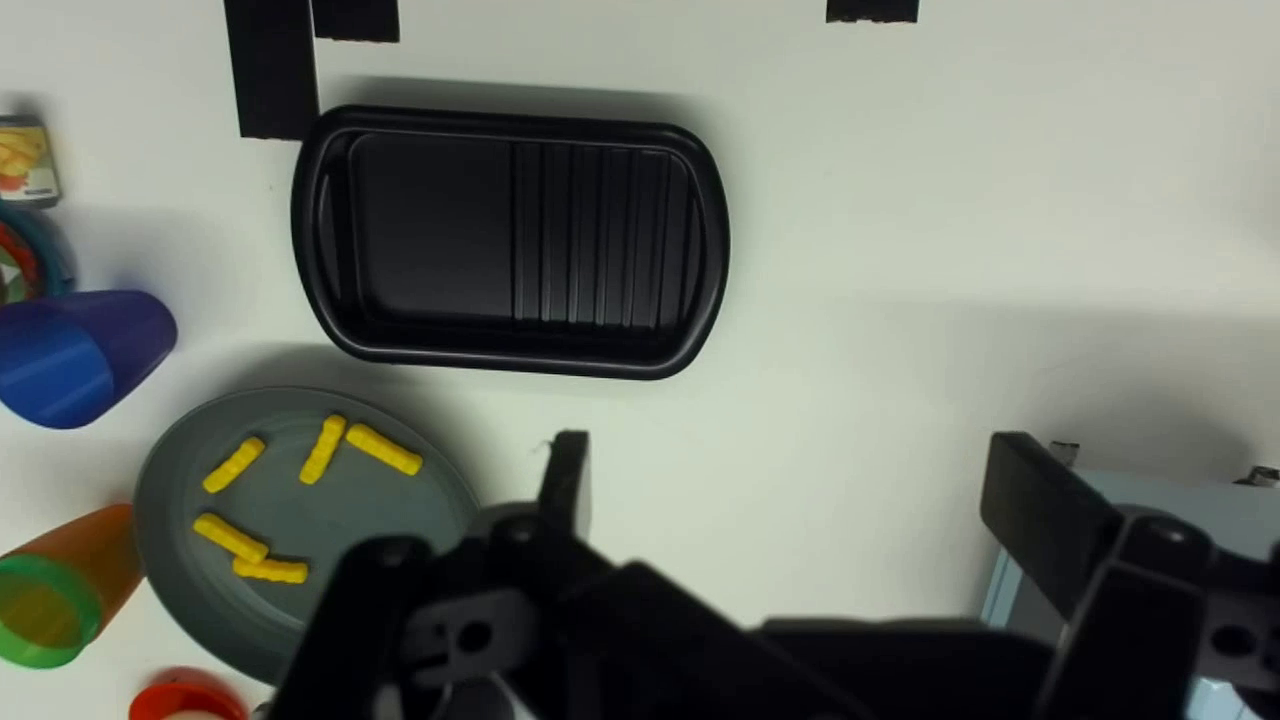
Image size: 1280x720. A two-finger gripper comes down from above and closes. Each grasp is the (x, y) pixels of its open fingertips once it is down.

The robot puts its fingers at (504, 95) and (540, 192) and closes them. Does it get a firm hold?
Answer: Yes

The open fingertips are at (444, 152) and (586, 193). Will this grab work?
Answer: No

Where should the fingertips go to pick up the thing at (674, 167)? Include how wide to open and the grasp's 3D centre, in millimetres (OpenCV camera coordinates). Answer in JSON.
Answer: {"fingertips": [[515, 95], [515, 245]], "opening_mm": 88, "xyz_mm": [-77, -115, 442]}

